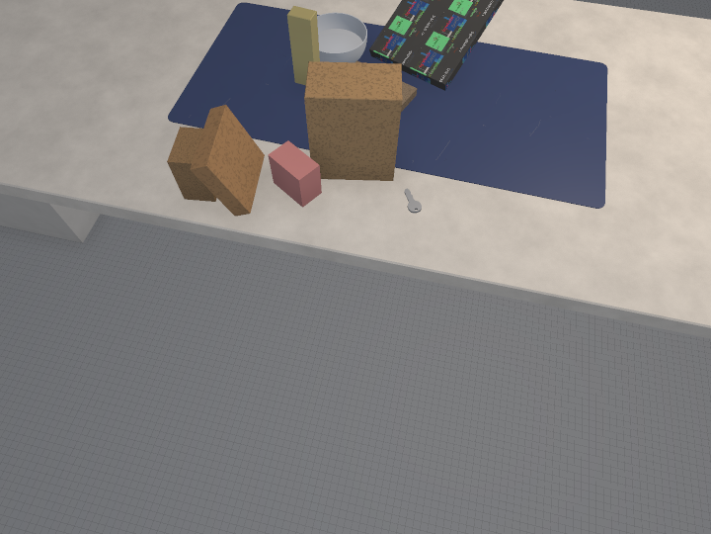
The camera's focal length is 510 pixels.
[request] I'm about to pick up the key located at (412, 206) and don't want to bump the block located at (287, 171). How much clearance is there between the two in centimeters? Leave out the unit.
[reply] 11
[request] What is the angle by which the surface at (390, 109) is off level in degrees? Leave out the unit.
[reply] 90
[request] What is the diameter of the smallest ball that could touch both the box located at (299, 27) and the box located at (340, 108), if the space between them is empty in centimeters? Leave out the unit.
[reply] 12
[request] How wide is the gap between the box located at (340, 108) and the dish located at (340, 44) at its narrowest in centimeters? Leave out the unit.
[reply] 16
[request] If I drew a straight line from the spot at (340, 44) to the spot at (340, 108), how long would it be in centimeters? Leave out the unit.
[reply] 30
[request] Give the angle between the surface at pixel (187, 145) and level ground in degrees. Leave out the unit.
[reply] 0
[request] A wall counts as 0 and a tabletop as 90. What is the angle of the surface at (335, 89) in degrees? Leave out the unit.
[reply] 90
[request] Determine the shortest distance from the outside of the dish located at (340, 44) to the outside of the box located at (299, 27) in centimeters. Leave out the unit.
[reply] 2
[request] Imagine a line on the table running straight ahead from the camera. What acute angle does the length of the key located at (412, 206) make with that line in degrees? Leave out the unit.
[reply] 18
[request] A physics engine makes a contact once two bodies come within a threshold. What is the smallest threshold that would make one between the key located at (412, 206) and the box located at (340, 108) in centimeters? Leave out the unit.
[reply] 2
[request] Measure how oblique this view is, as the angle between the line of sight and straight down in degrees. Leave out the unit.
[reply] 30
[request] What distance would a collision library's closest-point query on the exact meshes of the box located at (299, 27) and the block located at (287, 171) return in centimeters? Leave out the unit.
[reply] 16
